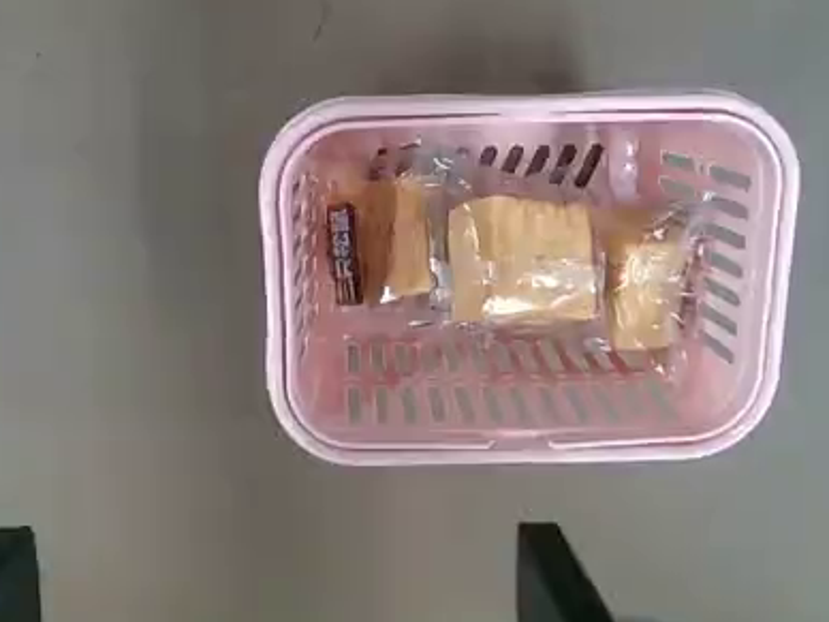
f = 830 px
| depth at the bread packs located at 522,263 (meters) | 0.464 |
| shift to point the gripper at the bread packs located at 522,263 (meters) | right by 0.115 / up by 0.005 |
